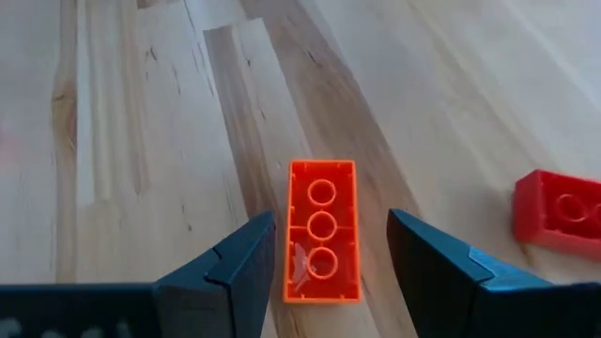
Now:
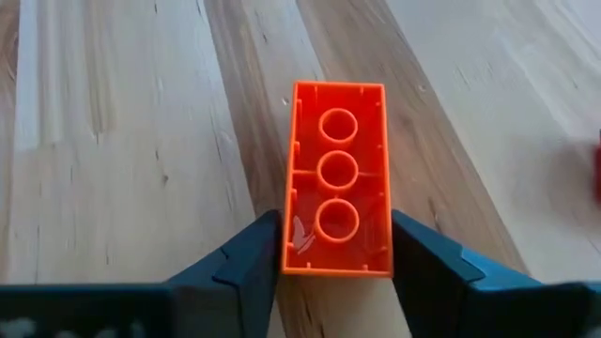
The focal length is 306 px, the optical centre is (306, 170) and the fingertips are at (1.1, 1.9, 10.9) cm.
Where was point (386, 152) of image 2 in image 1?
[355, 211]
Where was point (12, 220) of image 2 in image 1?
[78, 264]
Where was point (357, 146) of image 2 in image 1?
[335, 207]
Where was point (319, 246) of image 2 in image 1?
[310, 282]
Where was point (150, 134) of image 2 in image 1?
[178, 193]
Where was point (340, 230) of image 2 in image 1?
[324, 270]
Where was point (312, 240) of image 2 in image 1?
[305, 278]
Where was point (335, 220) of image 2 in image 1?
[320, 263]
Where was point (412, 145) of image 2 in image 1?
[374, 196]
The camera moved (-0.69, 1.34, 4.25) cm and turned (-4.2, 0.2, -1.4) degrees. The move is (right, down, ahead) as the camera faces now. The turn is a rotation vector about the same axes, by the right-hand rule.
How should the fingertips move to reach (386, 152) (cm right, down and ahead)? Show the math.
In image 1: (355, 211)
Lens distortion: small
With the camera's turn undone = (355, 211) rotated by (4.2, -0.2, 1.4) degrees = (353, 189)
Parallax in y = 189 - 152 = 37 px
Pixels from centre = 189 - 170 = 19 px
Depth = (focal length * move down - pixels from centre * move ahead) / parallax = (306 * 1.34 - 19 * 4.25) / 37 = (410.04 - 80.75) / 37 = 329.29 / 37 = 8.9 cm
Right of the camera = (x - centre x) * depth / focal length = (386 - 306) * 8.9 / 306 = 2.3 cm
Down from the camera = (y - centre y) * depth / focal length = (152 - 170) * 8.9 / 306 = -0.5 cm
Offset = (right, down, depth) - fingertips = (2.3, -0.5, 8.9) - (1.1, 1.9, 10.9) = (1.2, -2.4, -2.0) cm
Is that point where the fingertips would close? no
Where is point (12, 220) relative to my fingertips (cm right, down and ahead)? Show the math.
In image 1: (78, 264)
Lens distortion: small
With the camera's turn undone = (78, 264) rotated by (4.2, -0.2, 1.4) degrees = (79, 235)
Parallax in x = 79 - 12 = 67 px
Pixels from centre = 79 - 306 = -227 px
Depth = (focal length * move right - pixels from centre * move ahead) / parallax = (306 * (-0.69) - (-227) * 4.25) / 67 = (-211.14 - (-964.75)) / 67 = 753.61 / 67 = 11.2 cm
Right of the camera ≈ -10.9 cm
Down from the camera ≈ 1.9 cm
Offset = (right, down, depth) - fingertips = (-10.9, 1.9, 11.2) - (1.1, 1.9, 10.9) = (-12.0, 0.0, 0.3) cm
Is that point where the fingertips would close? no
